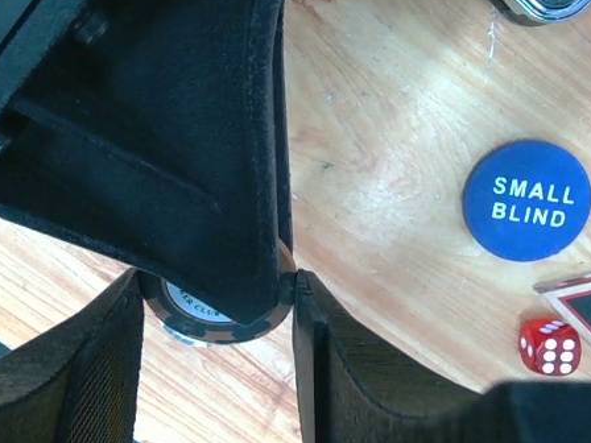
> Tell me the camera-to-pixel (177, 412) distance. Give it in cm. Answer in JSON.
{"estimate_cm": 25.7}
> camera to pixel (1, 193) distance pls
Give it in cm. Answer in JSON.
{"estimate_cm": 9.8}
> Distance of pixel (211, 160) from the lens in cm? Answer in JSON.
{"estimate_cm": 10.7}
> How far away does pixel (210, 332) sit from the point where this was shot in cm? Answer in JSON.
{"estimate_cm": 14.6}
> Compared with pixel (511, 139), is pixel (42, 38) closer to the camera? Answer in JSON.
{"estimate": true}
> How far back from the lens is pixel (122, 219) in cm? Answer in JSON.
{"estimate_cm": 11.3}
